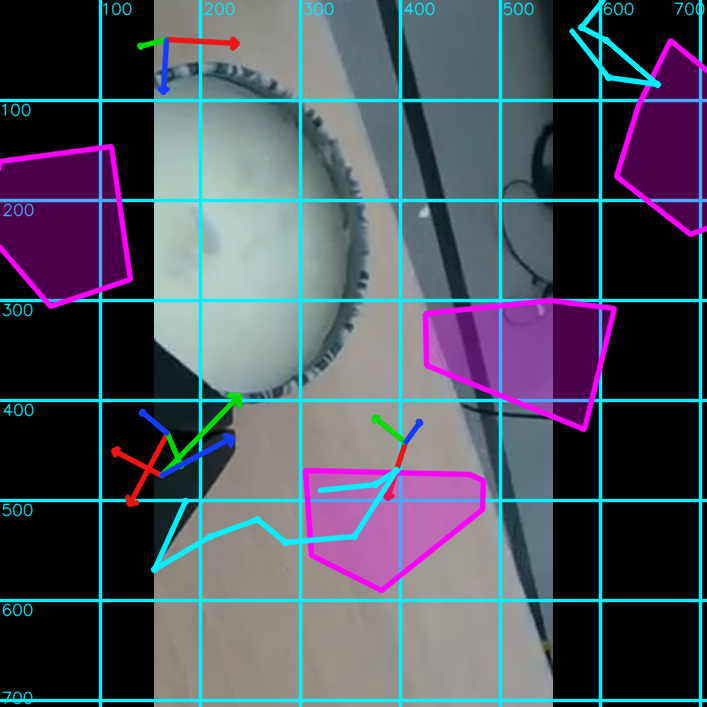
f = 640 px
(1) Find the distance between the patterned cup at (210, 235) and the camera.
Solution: 11.2 cm
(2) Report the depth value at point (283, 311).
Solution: 12.1 cm
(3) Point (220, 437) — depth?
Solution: 9.9 cm
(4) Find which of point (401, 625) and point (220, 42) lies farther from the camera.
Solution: Point (401, 625)
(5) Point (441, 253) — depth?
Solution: 170.0 cm
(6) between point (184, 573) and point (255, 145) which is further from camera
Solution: Point (184, 573)
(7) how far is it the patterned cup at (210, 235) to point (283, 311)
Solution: 1.9 cm
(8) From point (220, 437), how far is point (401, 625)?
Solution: 11.6 cm
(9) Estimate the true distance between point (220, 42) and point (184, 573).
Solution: 12.0 cm
